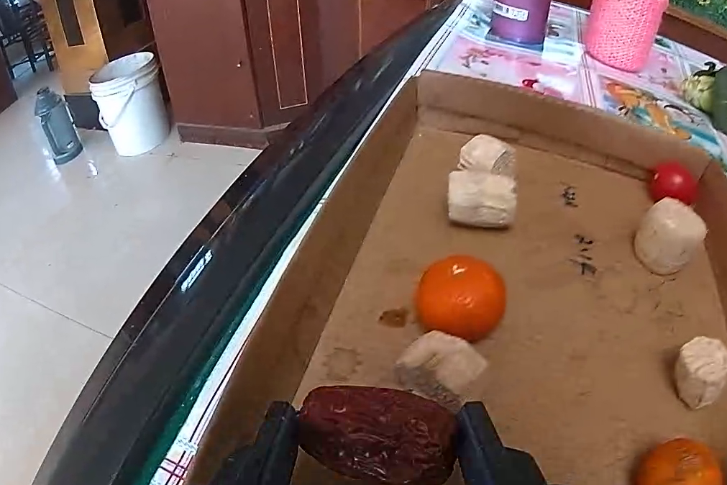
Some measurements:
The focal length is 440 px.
The cherry tomato at (673, 181): which way does the wrinkled red date have to move to get there, right or left? right
Within the camera frame, is the wrinkled red date situated up or down from the cherry tomato at (673, 181)? down
With the cherry tomato at (673, 181) as the destination, does the wrinkled red date travel closer to the camera or farther from the camera? farther
